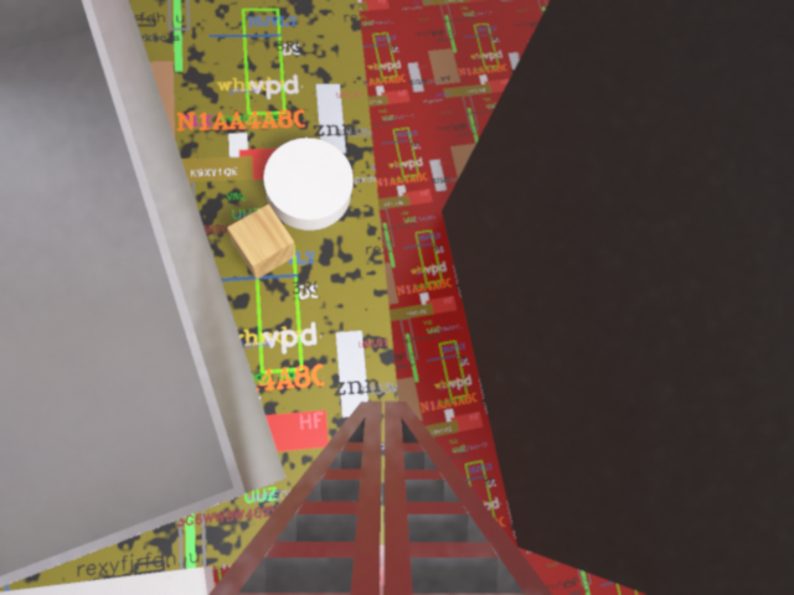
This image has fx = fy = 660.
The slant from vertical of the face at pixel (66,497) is 90 deg.
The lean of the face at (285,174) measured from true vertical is 90 deg.
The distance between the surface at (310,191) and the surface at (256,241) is 1.7 inches.
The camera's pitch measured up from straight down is 16 deg.
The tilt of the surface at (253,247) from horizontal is 0 deg.
